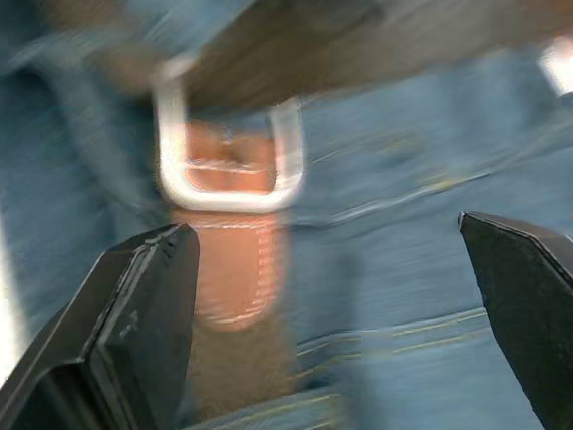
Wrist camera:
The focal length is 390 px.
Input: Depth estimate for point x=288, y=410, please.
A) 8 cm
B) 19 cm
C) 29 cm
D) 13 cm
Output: D
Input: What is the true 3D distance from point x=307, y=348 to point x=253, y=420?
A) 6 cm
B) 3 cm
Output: B
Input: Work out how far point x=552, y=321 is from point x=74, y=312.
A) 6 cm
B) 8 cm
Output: B
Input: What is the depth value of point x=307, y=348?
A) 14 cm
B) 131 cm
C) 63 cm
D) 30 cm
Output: A
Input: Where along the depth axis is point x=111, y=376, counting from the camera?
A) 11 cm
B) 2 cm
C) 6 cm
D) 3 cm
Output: C
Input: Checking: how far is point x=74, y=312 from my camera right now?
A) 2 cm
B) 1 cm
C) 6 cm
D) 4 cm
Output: C
